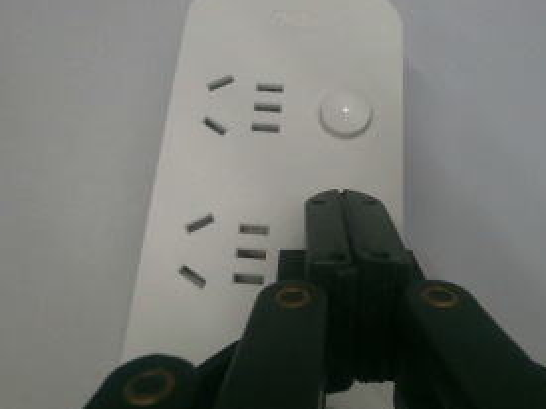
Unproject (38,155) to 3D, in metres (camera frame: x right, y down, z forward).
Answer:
(-0.083, -0.017, 0.157)

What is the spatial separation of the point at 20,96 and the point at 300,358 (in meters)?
0.157

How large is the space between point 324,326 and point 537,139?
0.434 ft

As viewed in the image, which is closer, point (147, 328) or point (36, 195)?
point (147, 328)

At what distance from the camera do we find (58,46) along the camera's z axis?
17.0 cm

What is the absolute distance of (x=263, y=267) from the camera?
110 millimetres

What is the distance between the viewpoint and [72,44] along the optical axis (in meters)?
0.171

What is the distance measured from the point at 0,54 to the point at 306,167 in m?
0.134

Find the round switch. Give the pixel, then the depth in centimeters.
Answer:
(344,114), 12.1 centimeters

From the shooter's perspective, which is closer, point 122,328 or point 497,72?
point 122,328

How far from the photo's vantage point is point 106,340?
0.136 metres

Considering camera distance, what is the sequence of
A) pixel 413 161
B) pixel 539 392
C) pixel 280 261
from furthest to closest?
pixel 413 161 > pixel 280 261 > pixel 539 392

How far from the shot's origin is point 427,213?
0.145 metres

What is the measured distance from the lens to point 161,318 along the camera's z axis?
0.354 ft

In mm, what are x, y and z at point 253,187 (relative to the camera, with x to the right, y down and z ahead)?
(-5, -5, 117)

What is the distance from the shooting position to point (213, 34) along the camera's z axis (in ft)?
0.433

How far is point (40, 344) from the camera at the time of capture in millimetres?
137

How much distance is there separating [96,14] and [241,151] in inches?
4.05
